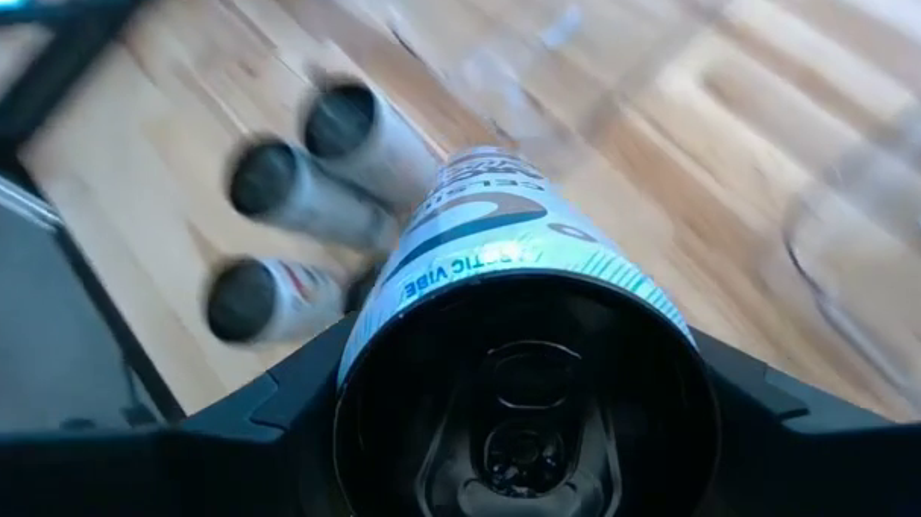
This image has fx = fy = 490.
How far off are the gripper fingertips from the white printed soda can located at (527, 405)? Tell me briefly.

Approximately 3.7 cm.

